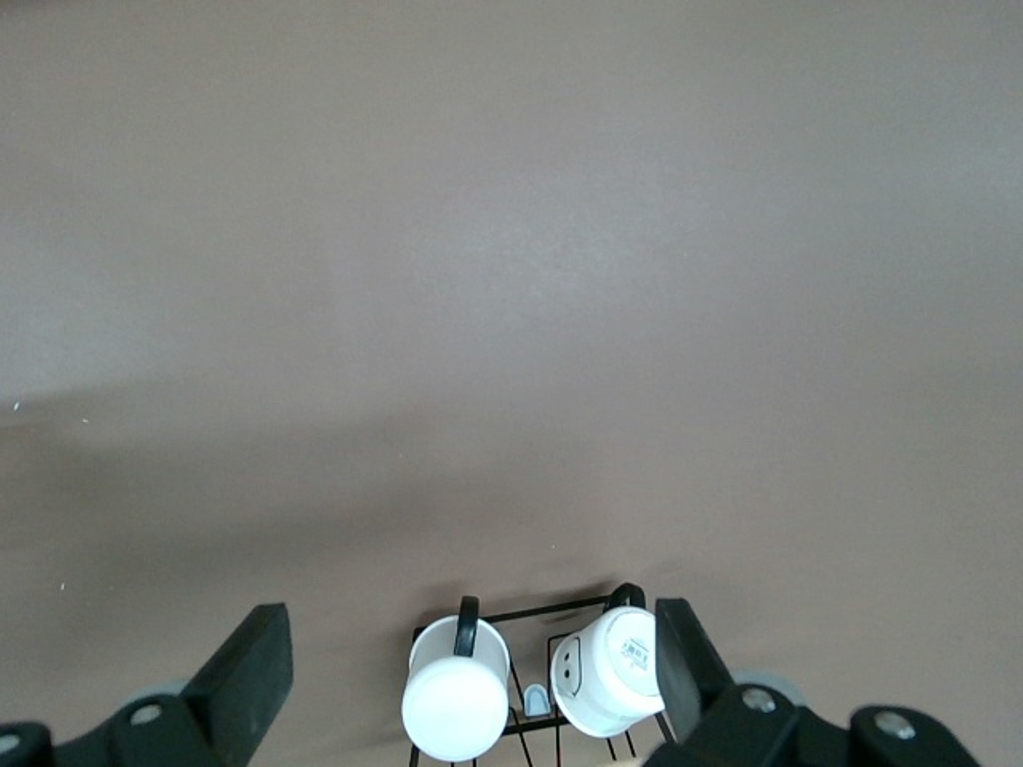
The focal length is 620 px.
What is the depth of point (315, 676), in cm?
64.4
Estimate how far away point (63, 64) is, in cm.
56.1
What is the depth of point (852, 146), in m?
0.616
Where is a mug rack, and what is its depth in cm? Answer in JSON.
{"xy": [520, 731], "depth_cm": 58.4}
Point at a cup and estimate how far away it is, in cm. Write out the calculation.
Pixel: (459, 662)
Endpoints: (409, 677), (505, 680)
Size in the image = √((505 - 409)² + (680 - 677)²) = 96 px
Real size ≈ 7.9 cm
Distance = focal length × real size / size in the image = 620 × 7.9 / 96 = 51.0 cm
